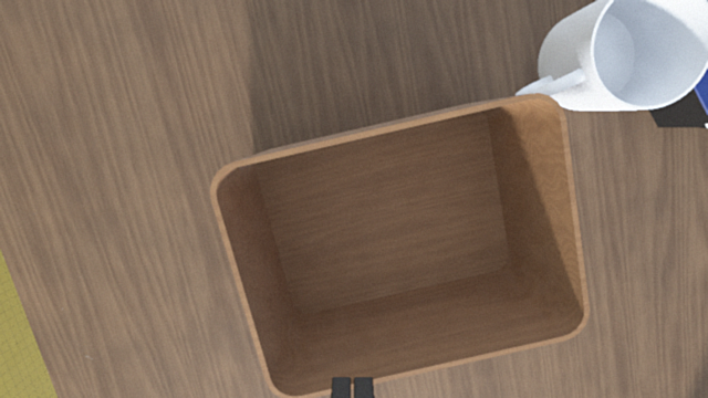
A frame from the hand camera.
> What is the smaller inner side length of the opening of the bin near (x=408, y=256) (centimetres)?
16 centimeters
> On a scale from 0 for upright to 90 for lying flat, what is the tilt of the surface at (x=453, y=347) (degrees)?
0°
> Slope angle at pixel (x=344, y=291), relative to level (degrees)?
0°
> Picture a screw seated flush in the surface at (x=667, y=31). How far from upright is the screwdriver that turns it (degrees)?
89°
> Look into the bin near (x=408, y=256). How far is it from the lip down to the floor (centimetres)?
13 centimeters
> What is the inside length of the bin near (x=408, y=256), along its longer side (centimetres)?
22 centimeters
